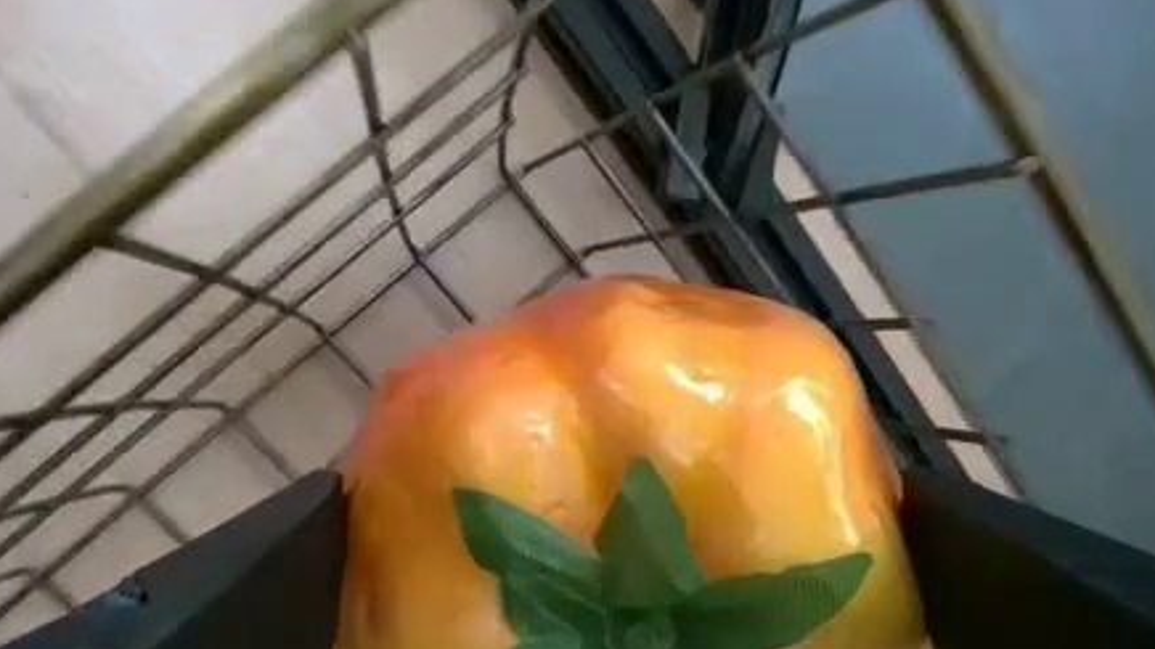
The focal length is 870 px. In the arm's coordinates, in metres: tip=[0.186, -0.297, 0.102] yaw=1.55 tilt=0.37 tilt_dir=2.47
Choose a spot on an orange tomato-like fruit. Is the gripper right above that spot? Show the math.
Orange tomato-like fruit: at (623, 576)
Spot straight below the gripper: (623, 527)
Gap right in the image ~ -0.004 m
Gap up in the image ~ -0.002 m
Image right, in the arm's axes = (cos(yaw), sin(yaw)) = (cos(1.55), sin(1.55)) = (0.021, 1.000)
Image up, in the arm's axes = (-sin(yaw), cos(yaw)) = (-1.000, 0.021)
Move = gap right * image right + gap up * image up = -0.004 * (0.021, 1.000) + (-0.002) * (-1.000, 0.021) = (0.002, -0.004) m
Target = tip + move = (0.186, -0.297) + (0.002, -0.004) = (0.188, -0.301) m
Distance to move = sqrt(0.002**2 + (-0.004)**2) = 0.004 m
Lined up (within 0.02 m)? 0.004 < 0.02, so yes
